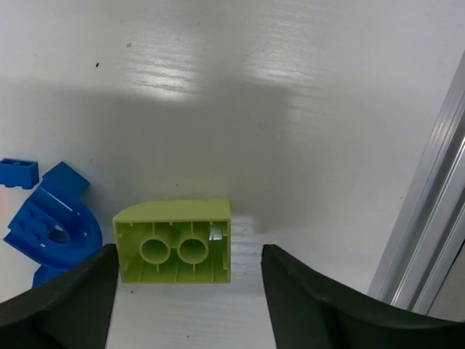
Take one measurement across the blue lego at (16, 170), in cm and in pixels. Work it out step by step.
True span ≈ 1.2 cm
Opposite edges: (15, 186), (18, 159)
Apparent span = √((18 - 15)² + (186 - 159)²) = 27 px
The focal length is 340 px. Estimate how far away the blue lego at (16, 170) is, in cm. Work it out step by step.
Distance = focal length × true span / apparent span = 340 × 1.2 / 27 = 15.1 cm
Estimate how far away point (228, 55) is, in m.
0.13
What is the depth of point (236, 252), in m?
0.16
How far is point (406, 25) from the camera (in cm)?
12.2
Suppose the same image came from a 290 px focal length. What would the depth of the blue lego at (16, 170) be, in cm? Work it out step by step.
Distance = focal length × true span / apparent span = 290 × 1.2 / 27 = 12.9 cm
